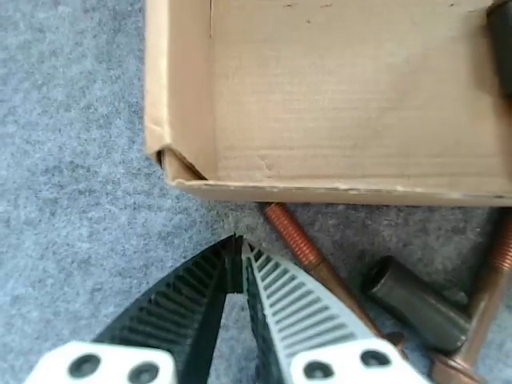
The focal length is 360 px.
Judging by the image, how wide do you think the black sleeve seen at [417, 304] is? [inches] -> 0.6 inches
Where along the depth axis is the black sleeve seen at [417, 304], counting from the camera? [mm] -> 123 millimeters
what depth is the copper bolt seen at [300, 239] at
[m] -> 0.129 meters
